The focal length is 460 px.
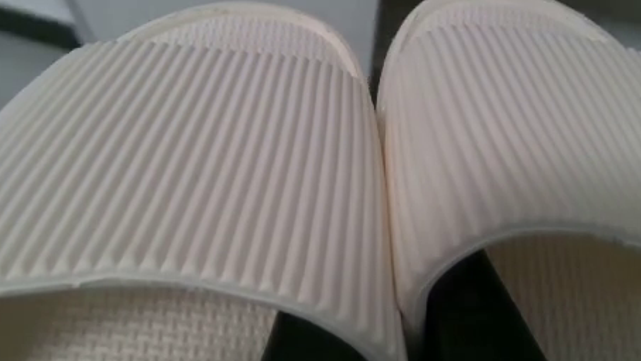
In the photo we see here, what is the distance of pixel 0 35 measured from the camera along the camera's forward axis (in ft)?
3.353

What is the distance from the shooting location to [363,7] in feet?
1.123

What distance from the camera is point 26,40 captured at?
1003mm

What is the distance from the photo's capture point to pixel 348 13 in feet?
1.148
